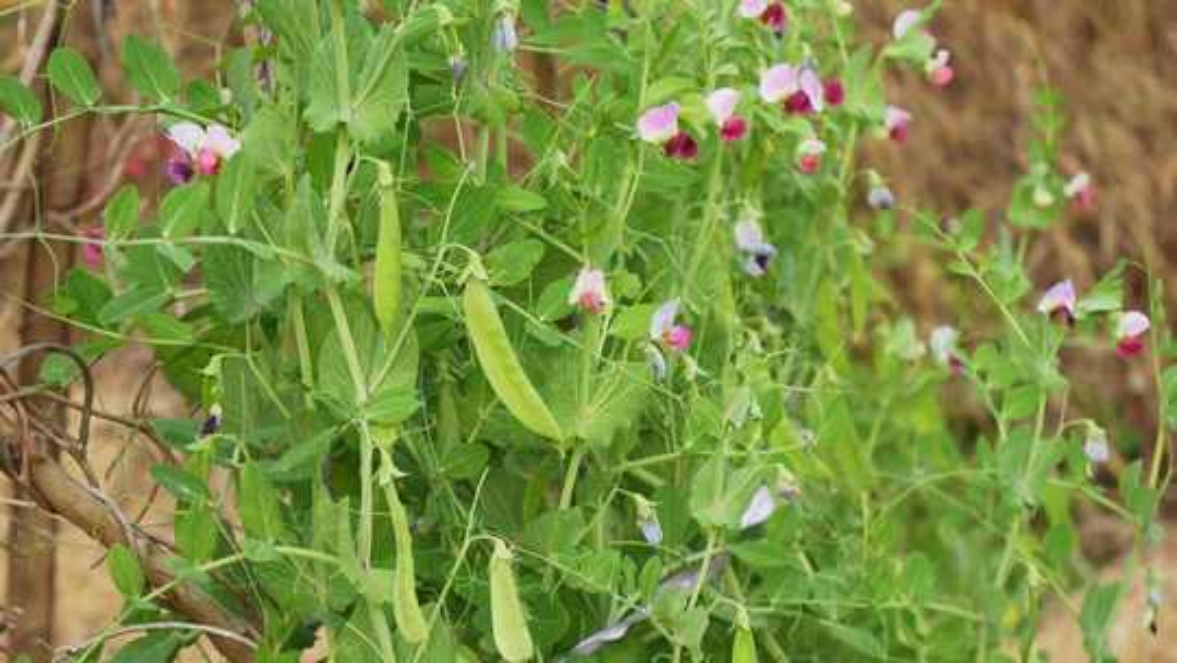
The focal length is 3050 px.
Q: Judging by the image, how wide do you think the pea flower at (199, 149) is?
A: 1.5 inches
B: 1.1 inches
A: B: 1.1 inches
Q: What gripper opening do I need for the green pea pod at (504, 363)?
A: 0.5 inches.
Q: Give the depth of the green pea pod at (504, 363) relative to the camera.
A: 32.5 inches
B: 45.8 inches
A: B: 45.8 inches
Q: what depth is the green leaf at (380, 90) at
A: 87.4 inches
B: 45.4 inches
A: B: 45.4 inches
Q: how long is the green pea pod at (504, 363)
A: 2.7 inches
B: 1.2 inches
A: A: 2.7 inches
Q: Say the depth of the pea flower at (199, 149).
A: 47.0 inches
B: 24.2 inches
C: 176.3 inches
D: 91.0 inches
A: A: 47.0 inches
